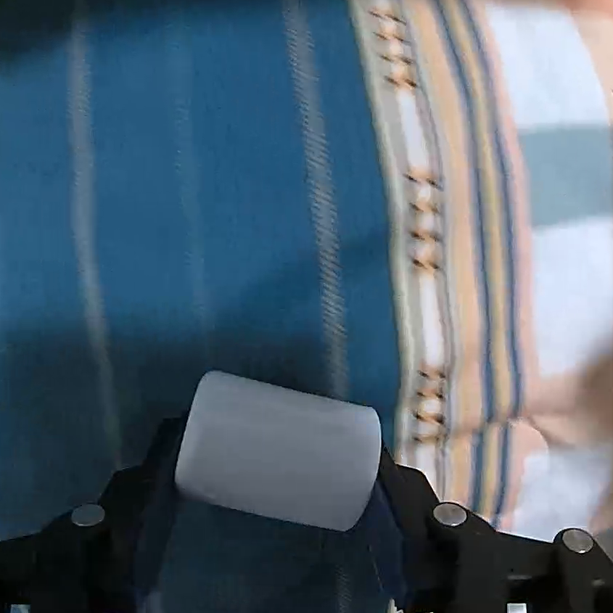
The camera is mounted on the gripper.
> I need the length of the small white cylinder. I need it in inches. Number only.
1.6
